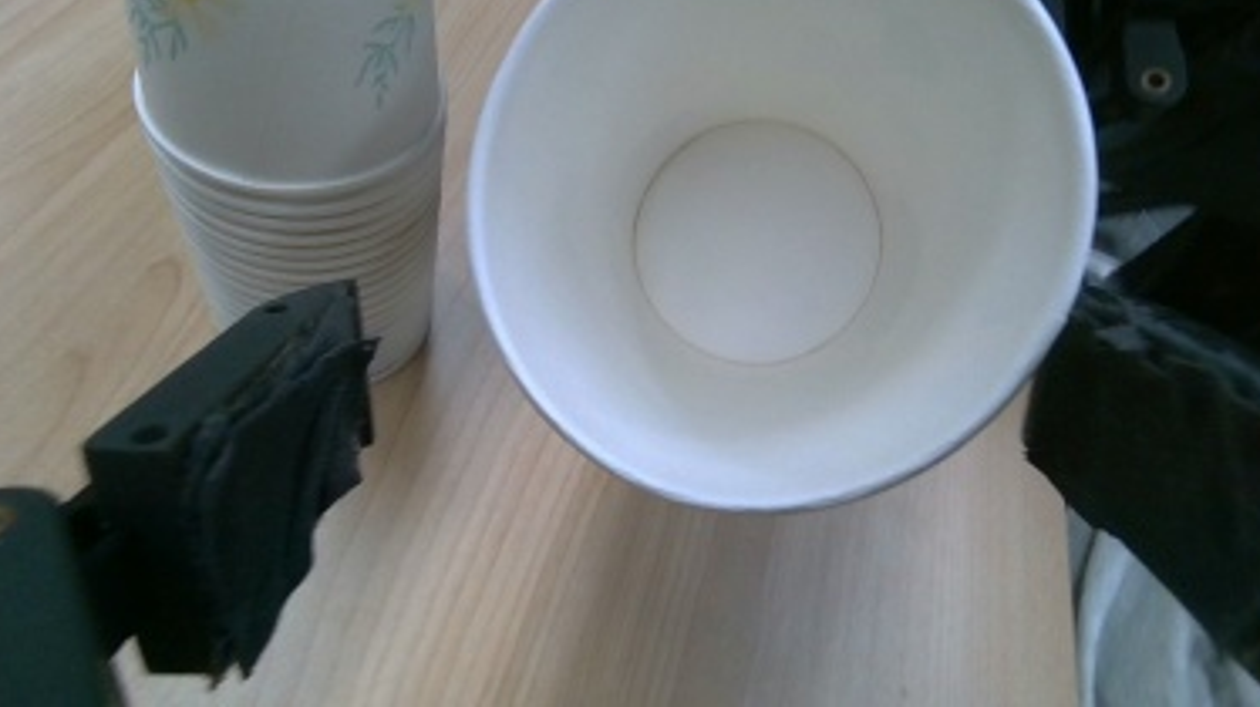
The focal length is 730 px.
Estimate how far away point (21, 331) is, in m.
0.231
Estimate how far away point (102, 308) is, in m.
0.242
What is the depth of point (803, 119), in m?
0.137
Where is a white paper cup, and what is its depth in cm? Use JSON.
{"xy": [783, 166], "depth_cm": 14.1}
